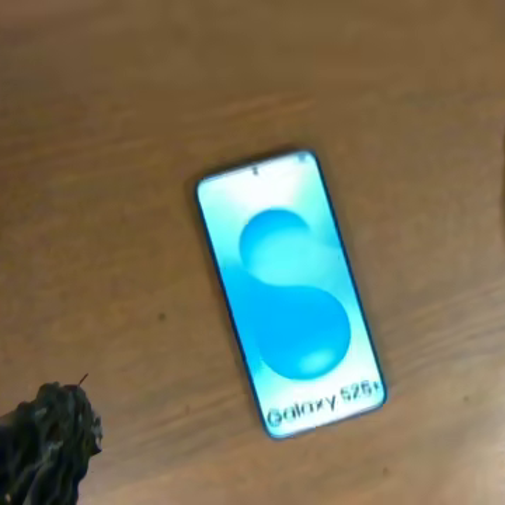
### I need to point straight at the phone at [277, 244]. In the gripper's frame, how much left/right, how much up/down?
2.3 centimetres to the left, then 4.1 centimetres down

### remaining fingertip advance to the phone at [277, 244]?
~17.1 centimetres

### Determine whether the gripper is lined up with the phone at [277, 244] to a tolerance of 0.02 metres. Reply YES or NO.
NO

